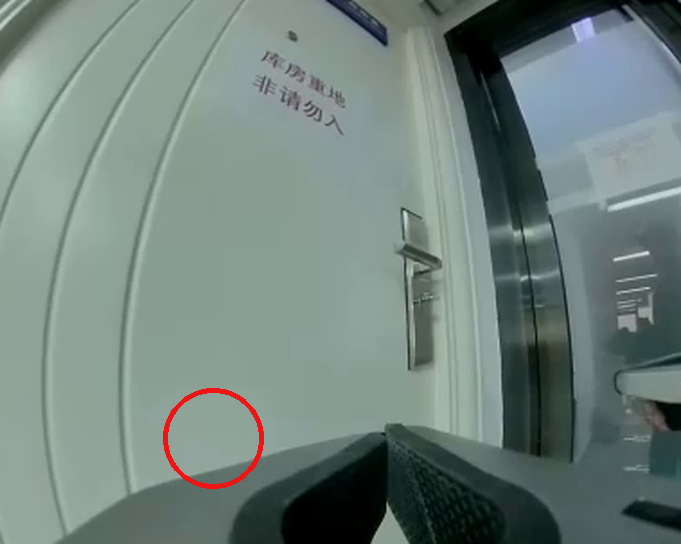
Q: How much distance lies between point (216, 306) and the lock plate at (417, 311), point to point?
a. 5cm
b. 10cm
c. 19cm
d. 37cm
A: d
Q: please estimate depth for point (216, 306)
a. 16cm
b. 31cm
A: b
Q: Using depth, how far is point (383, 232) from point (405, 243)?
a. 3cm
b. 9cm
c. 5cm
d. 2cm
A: b
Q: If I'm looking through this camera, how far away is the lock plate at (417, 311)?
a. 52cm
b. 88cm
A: a
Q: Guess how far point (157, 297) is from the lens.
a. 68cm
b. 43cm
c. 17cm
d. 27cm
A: d
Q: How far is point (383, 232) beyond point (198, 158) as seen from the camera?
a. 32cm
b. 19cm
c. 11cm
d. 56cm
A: b
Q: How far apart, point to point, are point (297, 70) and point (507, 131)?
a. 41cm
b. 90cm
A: b
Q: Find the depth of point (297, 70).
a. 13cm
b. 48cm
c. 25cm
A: b
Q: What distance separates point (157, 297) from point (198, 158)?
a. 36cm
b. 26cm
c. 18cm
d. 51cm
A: c
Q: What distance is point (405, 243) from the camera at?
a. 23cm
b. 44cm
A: b
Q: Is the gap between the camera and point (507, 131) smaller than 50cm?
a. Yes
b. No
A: b
